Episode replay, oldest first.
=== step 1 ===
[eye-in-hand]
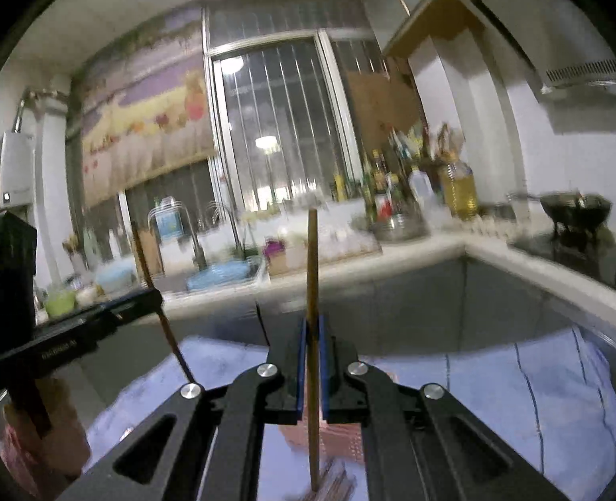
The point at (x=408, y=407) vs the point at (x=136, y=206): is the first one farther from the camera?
No

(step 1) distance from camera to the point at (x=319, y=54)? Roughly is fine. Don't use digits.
One hundred thirteen centimetres

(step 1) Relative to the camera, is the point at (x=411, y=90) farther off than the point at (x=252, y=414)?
Yes

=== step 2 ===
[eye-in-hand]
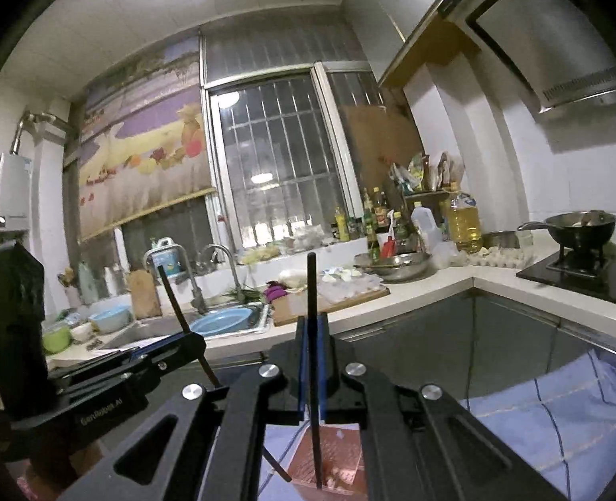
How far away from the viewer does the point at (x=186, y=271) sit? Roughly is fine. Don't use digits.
One hundred seventeen centimetres

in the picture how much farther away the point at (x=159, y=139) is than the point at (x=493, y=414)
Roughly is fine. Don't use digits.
Eighty-seven centimetres

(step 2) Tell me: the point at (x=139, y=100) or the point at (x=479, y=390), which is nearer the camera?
The point at (x=479, y=390)

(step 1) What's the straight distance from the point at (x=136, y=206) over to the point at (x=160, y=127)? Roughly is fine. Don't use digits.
Forty-nine centimetres

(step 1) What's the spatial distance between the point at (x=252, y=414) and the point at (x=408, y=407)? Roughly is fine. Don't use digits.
Five centimetres

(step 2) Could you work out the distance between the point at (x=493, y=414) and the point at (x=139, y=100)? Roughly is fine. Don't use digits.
Two hundred ten centimetres

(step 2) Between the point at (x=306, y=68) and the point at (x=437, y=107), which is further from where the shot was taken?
The point at (x=306, y=68)

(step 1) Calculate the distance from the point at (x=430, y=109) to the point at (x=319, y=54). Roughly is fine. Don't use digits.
Seventy-two centimetres

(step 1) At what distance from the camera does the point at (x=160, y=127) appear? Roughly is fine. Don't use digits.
One hundred eleven centimetres

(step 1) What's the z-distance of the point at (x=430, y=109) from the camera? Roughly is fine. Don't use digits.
One hundred seven centimetres

